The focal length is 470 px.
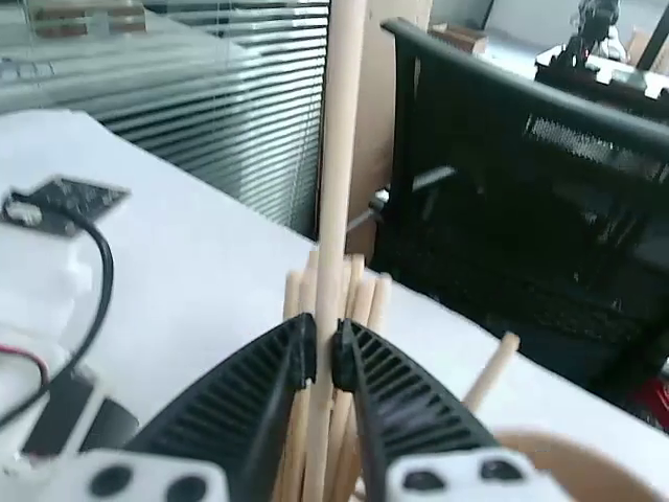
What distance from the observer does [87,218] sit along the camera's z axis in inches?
7.36

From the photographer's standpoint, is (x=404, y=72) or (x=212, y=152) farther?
(x=212, y=152)

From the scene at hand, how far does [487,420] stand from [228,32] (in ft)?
2.678

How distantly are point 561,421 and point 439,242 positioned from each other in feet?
1.160

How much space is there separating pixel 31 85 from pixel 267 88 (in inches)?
18.82

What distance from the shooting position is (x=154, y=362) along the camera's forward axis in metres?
0.341

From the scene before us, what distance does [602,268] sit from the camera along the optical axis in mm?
571

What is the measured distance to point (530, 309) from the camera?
65.8 centimetres

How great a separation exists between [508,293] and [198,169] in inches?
25.50

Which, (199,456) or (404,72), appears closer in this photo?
(199,456)

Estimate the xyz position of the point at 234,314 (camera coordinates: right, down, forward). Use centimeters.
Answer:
(-9.2, 5.3, 39.4)

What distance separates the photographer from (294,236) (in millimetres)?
497

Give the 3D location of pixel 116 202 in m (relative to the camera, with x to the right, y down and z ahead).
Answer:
(-0.098, -0.021, 0.204)

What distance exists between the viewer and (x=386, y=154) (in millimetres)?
1426

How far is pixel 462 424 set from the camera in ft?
0.297

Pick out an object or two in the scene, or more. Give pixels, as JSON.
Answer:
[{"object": "upright wooden chopstick", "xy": [340, 157]}]

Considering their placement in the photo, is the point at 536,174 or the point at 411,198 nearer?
the point at 536,174

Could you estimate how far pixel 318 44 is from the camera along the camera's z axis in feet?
3.571
